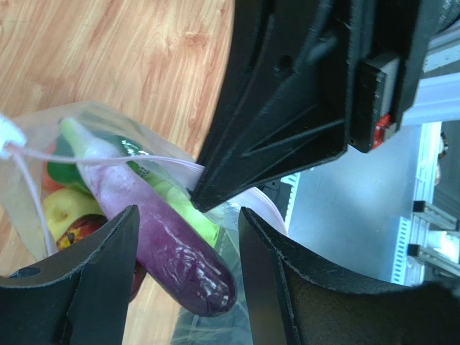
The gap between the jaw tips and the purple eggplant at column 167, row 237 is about 2.8 centimetres.
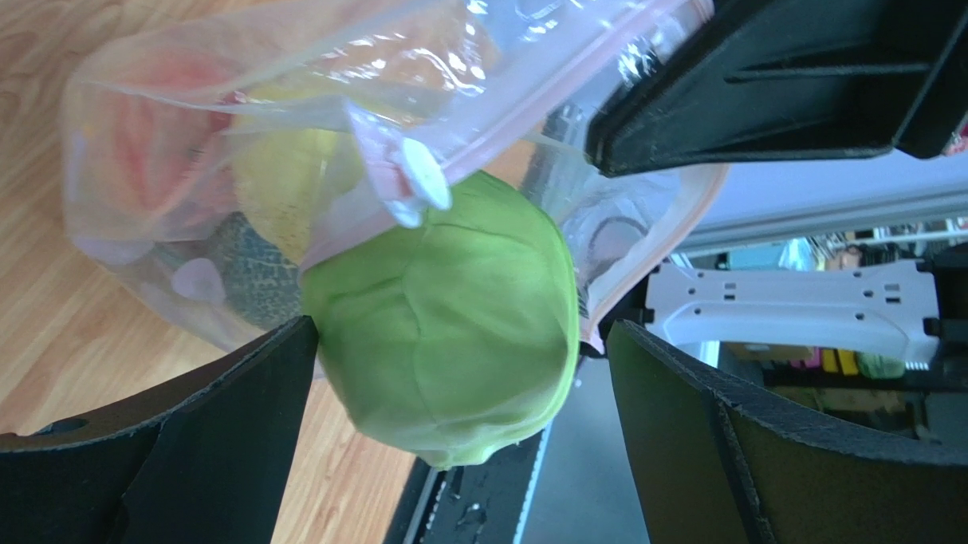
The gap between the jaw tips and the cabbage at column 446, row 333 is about 1.3 centimetres.
